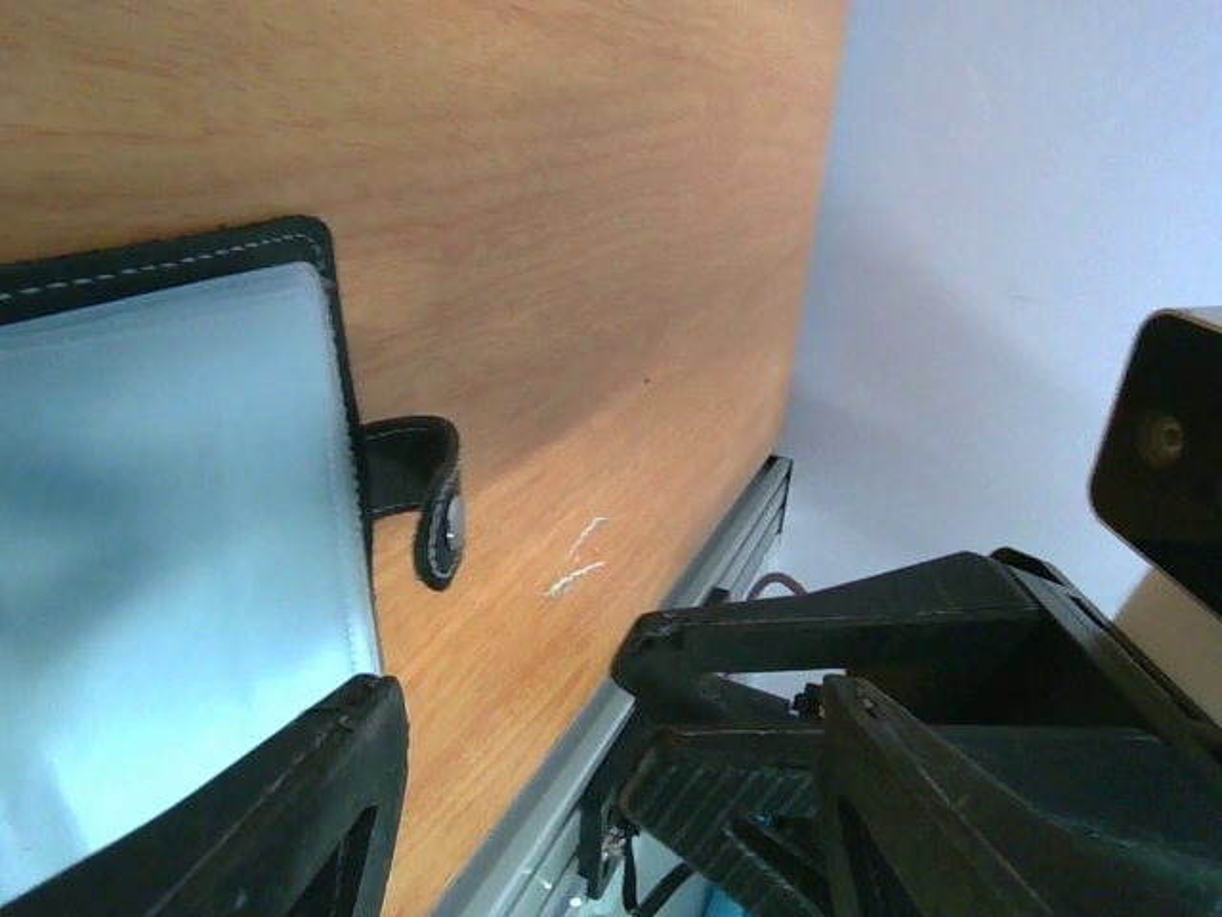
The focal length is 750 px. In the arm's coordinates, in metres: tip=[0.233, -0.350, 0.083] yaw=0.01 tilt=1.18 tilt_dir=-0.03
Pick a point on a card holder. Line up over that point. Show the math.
Card holder: pixel (197, 482)
Spot straight below the gripper: (240, 591)
Error right in the image ≈ -0.002 m
Error up in the image ≈ 0.021 m
Image right, in the arm's axes = (cos(yaw), sin(yaw)) = (cos(0.01), sin(0.01)) = (1.000, 0.010)
Image up, in the arm's axes = (-sin(yaw), cos(yaw)) = (-0.010, 1.000)
Move = error right × image right + error up × image up = -0.002 × (1.000, 0.010) + 0.021 × (-0.010, 1.000) = (-0.002, 0.021) m
Goal = tip + move = (0.233, -0.350) + (-0.002, 0.021) = (0.231, -0.329) m
Distance to move = √((-0.002)² + 0.021²) = 0.021 m
Lined up before moving (within 0.02 m)? 0.021 ≥ 0.02, so no
